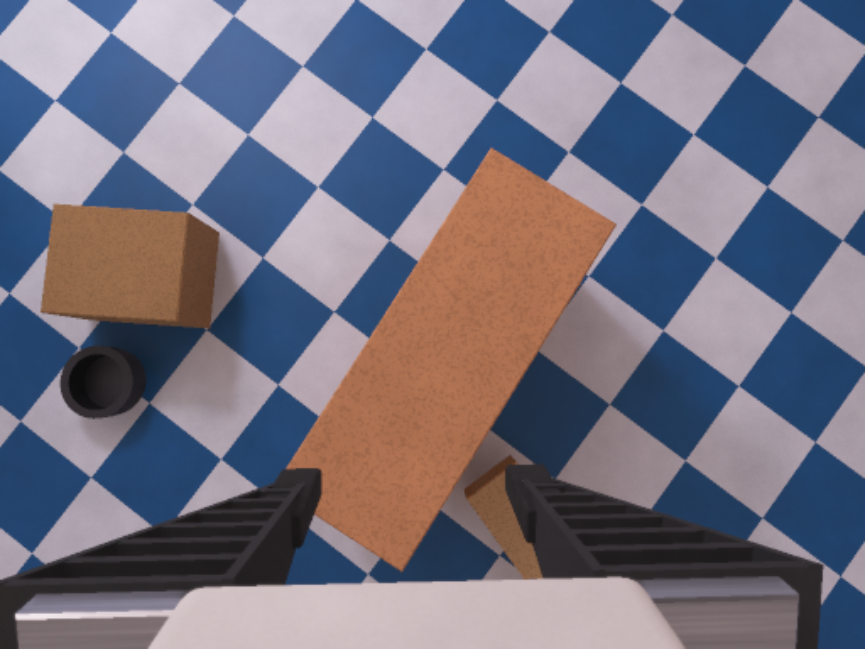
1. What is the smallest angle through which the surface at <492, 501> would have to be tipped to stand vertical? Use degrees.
Roughly 90°.
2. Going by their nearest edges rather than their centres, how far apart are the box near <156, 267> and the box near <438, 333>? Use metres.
Roughly 0.095 m.
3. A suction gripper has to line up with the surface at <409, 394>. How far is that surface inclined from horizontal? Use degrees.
Roughly 0°.
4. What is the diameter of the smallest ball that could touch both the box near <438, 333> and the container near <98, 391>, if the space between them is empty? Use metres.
Roughly 0.110 m.
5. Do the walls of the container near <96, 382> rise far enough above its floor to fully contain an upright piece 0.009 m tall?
Yes.
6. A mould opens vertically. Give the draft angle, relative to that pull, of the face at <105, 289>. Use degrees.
Roughly 90°.
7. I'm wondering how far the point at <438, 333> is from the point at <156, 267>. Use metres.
Roughly 0.162 m.
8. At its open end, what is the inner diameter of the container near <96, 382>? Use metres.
Roughly 0.031 m.
